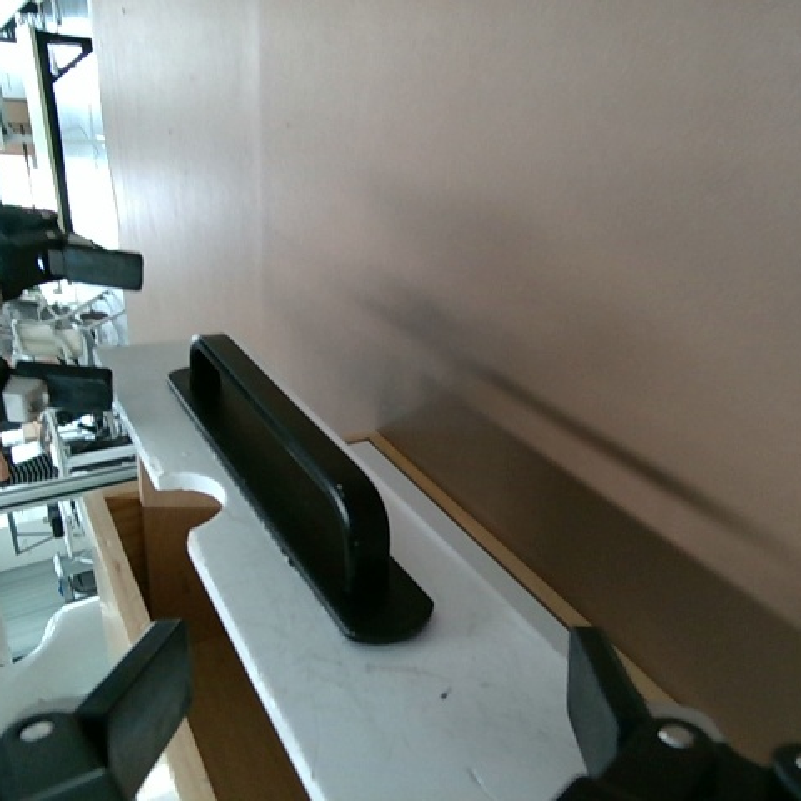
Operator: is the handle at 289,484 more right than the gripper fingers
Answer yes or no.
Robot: No.
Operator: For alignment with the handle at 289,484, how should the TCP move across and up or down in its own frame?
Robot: 3.9 centimeters to the left / 2.1 centimeters up.
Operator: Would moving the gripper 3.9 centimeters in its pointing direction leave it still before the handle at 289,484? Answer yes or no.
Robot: Yes.
